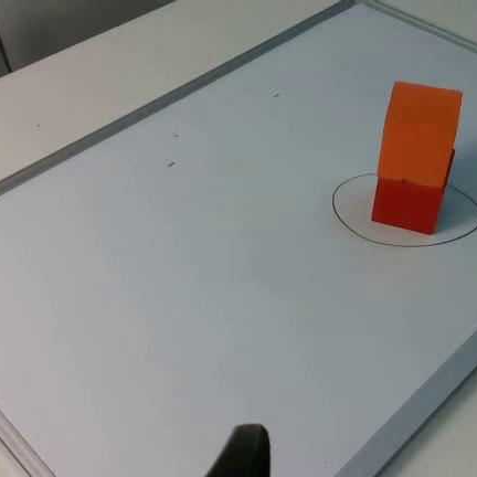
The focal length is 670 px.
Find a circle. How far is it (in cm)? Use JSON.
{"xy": [462, 215], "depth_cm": 55.0}
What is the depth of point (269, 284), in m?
0.50
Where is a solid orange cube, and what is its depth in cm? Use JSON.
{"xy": [417, 151], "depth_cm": 48.0}
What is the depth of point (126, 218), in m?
0.55
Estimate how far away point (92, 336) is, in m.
0.47
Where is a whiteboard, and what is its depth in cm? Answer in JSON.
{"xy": [171, 289], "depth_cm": 49.8}
